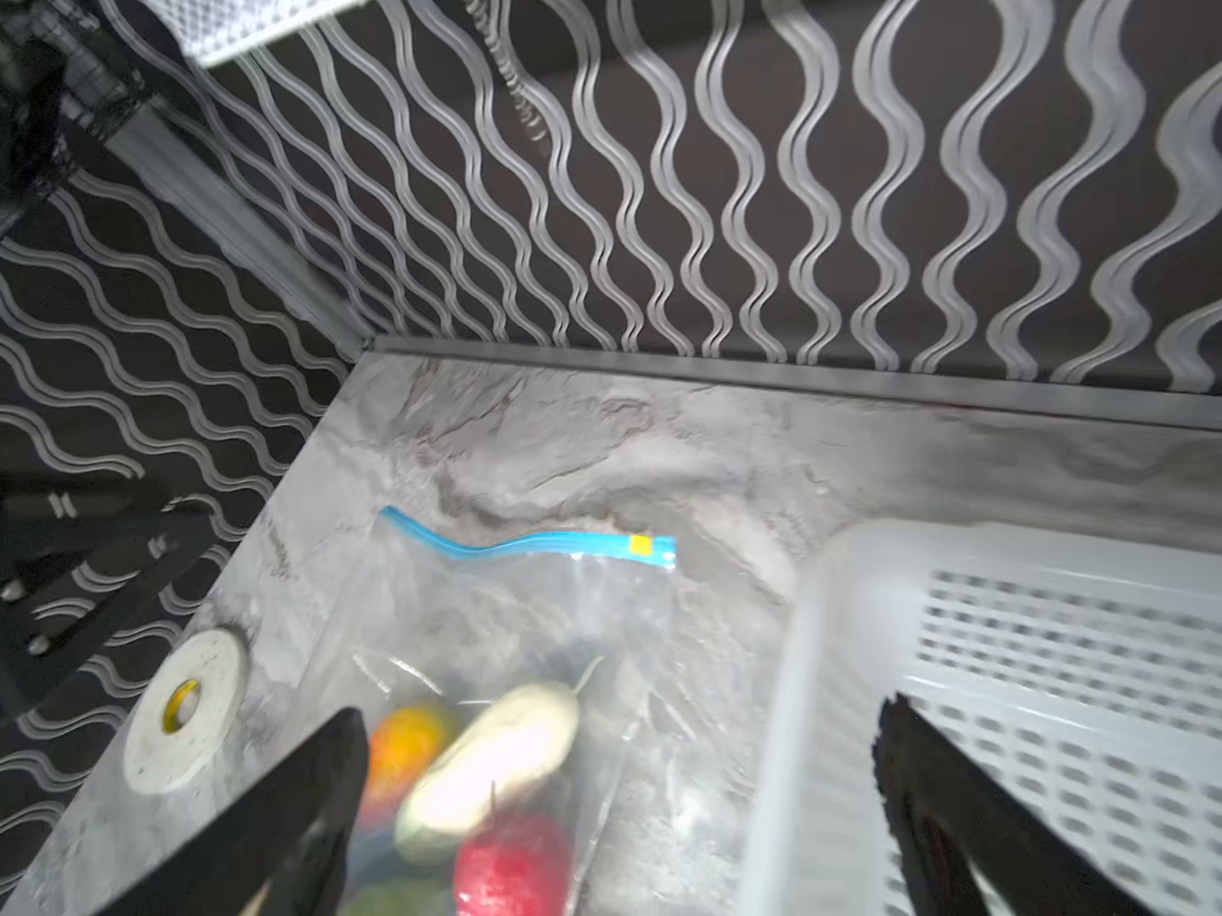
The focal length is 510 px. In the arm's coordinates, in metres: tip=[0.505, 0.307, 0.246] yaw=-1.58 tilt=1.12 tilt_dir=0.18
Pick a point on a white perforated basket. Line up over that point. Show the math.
White perforated basket: pixel (1158, 687)
Going straight down, the gripper lands at: (775, 795)
Error right in the image: about 0.164 m
Error up in the image: about 0.030 m
Image right, in the arm's axes = (cos(yaw), sin(yaw)) = (cos(-1.58), sin(-1.58)) = (-0.009, -1.000)
Image up, in the arm's axes = (-sin(yaw), cos(yaw)) = (1.000, -0.009)
Move = error right * image right + error up * image up = 0.164 * (-0.009, -1.000) + 0.030 * (1.000, -0.009) = (0.029, -0.164) m
Goal = tip + move = (0.505, 0.307) + (0.029, -0.164) = (0.534, 0.143) m
Distance to move = sqrt(0.029^2 + (-0.164)^2) = 0.167 m
Lined up to begin with (within 0.02 m)? 0.167 >= 0.02, so no
